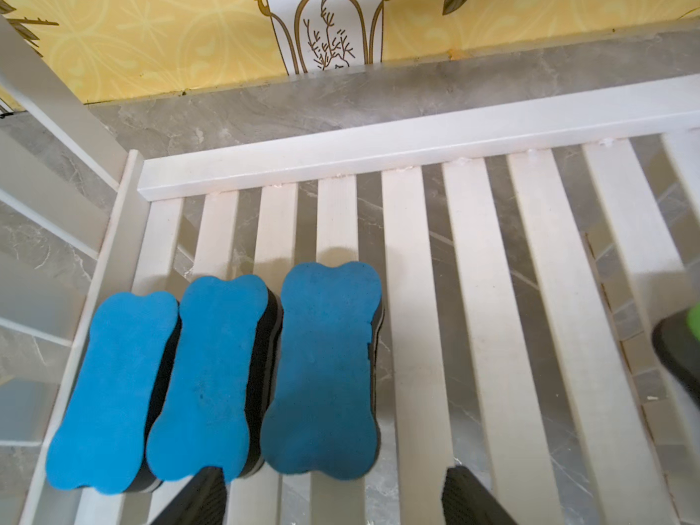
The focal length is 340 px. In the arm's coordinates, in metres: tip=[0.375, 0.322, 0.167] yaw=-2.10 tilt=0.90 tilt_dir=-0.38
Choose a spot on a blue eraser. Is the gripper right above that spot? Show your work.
Blue eraser: pixel (319, 428)
Spot straight below the gripper: (335, 482)
Error right in the picture: about -0.005 m
Error up in the picture: about 0.014 m
Picture right, in the arm's axes = (cos(yaw), sin(yaw)) = (cos(-2.10), sin(-2.10)) = (-0.505, -0.863)
Picture up, in the arm's axes = (-sin(yaw), cos(yaw)) = (0.863, -0.505)
Move = error right * picture right + error up * picture up = -0.005 * (-0.505, -0.863) + 0.014 * (0.863, -0.505) = (0.015, -0.003) m
Goal = tip + move = (0.375, 0.322) + (0.015, -0.003) = (0.390, 0.319) m
Length of the move = sqrt(0.015^2 + (-0.003)^2) = 0.015 m
Lined up (within 0.02 m)? 0.015 < 0.02, so yes
